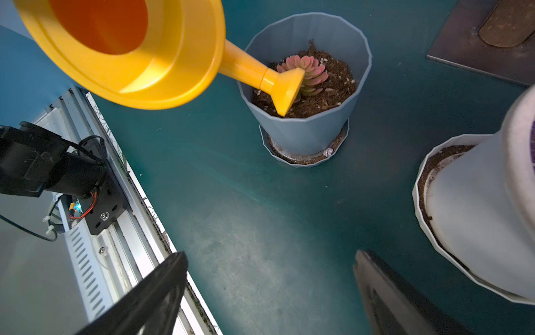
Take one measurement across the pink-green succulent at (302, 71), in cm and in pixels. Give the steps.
Actual span: about 5.4 cm
Edge pixels: (294, 55), (315, 94)
Apparent span = sqrt((315 - 294)^2 + (94 - 55)^2) = 44 px
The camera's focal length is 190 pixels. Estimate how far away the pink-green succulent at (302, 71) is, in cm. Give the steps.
Depth = focal length * actual span / apparent span = 190 * 5.4 / 44 = 23.3 cm
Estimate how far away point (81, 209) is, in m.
0.336
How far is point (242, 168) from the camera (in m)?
0.311
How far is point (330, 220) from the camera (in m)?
0.256
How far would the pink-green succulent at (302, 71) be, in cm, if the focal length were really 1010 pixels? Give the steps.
Depth = focal length * actual span / apparent span = 1010 * 5.4 / 44 = 124.0 cm
